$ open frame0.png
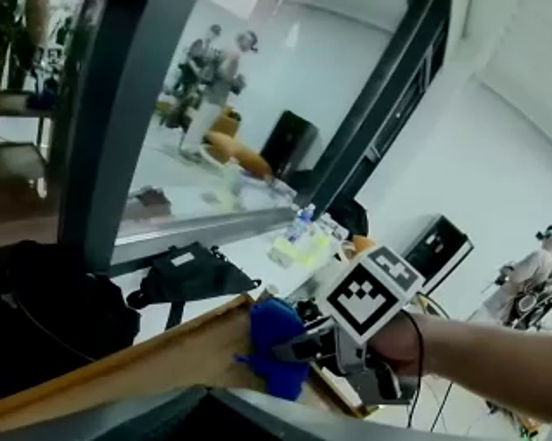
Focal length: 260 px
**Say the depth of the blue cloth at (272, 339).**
Around 33.1 cm.

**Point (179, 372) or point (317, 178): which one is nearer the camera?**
Point (179, 372).

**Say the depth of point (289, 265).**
Around 125.7 cm.

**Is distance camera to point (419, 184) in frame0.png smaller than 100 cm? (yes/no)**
No.

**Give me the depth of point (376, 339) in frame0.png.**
Around 24.5 cm.

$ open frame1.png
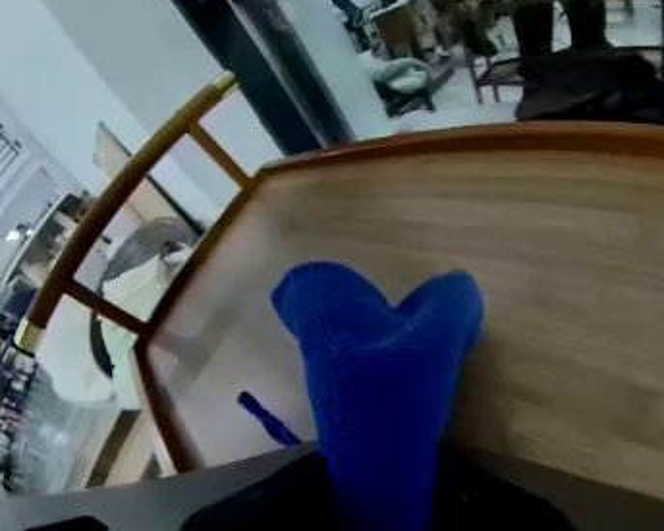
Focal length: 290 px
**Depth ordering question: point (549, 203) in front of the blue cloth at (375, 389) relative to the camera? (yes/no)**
No.

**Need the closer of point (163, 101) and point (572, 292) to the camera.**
Point (572, 292).

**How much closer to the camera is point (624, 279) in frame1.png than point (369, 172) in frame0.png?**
260.1 cm.

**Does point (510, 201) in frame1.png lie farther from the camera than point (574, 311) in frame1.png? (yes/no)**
Yes.

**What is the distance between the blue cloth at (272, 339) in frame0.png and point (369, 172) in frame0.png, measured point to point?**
Around 260.9 cm.

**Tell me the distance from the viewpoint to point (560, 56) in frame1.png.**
Around 45.1 cm.

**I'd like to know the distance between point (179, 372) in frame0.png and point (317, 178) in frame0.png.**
Around 179.8 cm.

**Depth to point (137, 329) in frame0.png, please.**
Around 49.3 cm.

